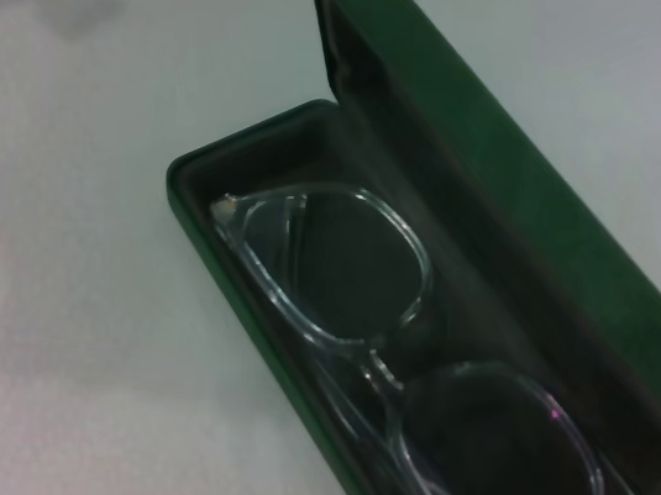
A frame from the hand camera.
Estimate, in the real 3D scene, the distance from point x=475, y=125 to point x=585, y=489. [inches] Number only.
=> 4.2
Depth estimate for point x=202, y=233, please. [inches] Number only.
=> 8.9
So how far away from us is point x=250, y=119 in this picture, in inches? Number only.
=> 10.3
